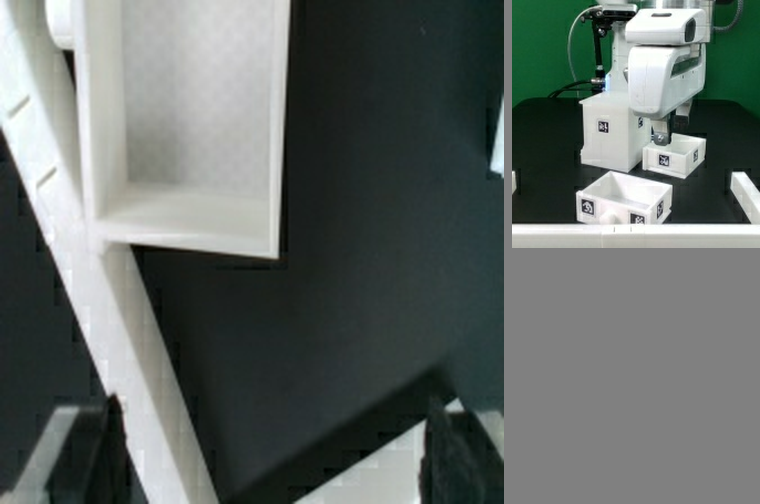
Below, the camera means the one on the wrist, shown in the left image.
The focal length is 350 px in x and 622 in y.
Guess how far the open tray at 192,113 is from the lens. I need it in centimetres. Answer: About 18.2 centimetres.
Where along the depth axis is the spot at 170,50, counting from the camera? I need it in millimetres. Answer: About 176 millimetres.
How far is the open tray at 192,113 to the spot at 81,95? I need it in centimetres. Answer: About 5.4 centimetres.
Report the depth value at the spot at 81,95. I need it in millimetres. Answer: About 144 millimetres.
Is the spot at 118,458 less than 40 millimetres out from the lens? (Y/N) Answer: N.
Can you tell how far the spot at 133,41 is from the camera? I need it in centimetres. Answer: About 17.6 centimetres.
